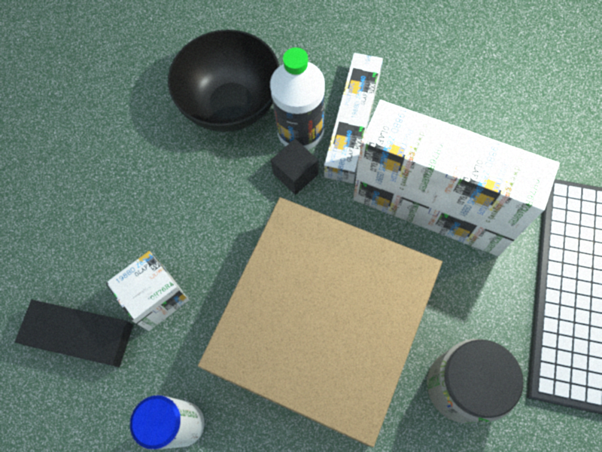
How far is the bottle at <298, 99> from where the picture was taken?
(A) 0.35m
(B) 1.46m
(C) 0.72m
(C) 0.72m
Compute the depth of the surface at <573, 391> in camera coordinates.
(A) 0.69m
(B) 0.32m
(A) 0.69m
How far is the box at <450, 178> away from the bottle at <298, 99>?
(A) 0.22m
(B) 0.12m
(A) 0.22m
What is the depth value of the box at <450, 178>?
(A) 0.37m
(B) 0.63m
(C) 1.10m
(B) 0.63m
